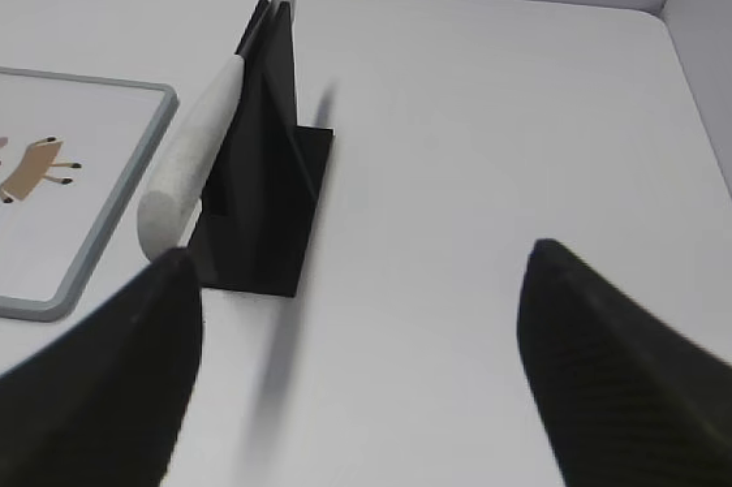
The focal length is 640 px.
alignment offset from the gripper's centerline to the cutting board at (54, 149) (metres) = left 0.226, down 0.116
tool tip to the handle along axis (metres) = 0.149
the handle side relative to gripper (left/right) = left
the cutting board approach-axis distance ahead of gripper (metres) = 0.350
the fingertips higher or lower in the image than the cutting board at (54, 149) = lower
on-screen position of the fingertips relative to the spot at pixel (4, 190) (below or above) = below
